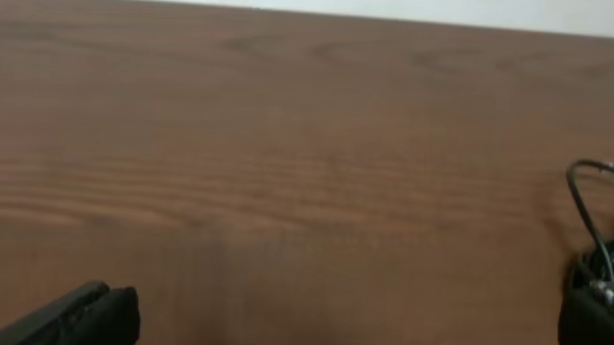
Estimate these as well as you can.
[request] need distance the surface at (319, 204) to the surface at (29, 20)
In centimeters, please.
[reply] 38.2 cm
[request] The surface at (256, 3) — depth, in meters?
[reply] 0.581 m
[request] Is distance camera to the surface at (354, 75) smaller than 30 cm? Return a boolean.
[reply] false
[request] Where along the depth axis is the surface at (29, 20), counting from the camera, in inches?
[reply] 20.3 in
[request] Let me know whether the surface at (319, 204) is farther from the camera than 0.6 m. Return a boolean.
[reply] false
